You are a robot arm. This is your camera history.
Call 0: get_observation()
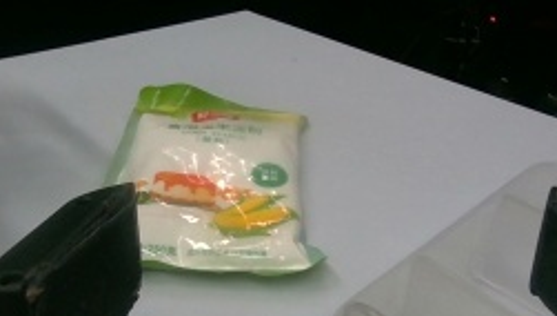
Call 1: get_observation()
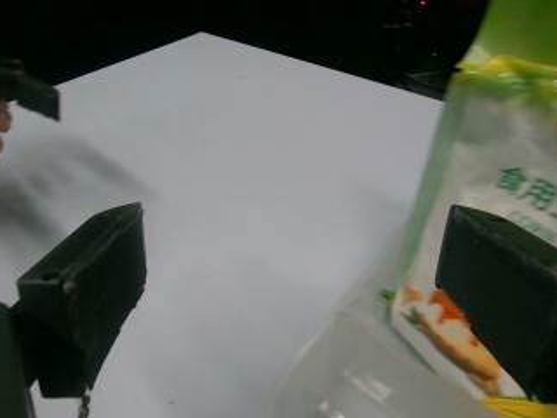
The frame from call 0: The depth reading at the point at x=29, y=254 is 7 centimetres.
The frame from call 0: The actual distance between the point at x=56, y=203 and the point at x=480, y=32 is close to 217 centimetres.
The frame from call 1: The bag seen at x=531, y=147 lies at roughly 15 centimetres from the camera.
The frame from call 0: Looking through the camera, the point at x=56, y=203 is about 34 centimetres away.
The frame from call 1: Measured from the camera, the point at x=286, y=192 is 35 centimetres away.
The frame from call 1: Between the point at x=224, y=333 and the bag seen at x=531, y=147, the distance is 19 centimetres.
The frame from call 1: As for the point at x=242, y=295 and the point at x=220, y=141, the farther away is the point at x=220, y=141.
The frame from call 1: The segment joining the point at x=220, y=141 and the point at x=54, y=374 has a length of 37 centimetres.
